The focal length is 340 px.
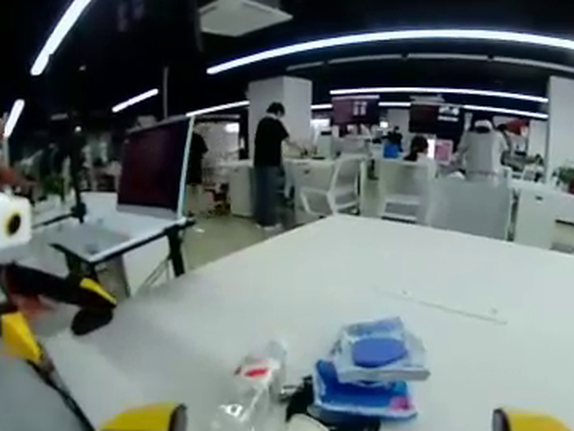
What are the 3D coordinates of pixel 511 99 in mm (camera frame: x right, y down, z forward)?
(3741, -2201, 4597)

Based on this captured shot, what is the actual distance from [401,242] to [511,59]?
4796 millimetres

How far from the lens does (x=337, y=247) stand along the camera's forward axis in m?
0.986

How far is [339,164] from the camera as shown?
323.5 centimetres

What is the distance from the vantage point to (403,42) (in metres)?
4.373

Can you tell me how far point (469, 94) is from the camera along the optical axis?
16.293 ft

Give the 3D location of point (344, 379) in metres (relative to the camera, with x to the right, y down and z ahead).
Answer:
(0.062, 0.184, 0.339)

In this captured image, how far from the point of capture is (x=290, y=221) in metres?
4.092

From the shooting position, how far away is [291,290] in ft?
2.314

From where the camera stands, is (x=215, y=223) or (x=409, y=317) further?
(x=215, y=223)

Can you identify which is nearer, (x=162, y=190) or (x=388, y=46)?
(x=162, y=190)

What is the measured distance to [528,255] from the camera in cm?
84.6

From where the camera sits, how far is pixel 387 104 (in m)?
5.479

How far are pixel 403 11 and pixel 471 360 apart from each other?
12.866 feet

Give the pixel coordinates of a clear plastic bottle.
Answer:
[252, 395]

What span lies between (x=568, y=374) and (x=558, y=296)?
1.054 ft

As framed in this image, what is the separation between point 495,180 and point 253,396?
2.734m

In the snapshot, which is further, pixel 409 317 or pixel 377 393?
pixel 409 317
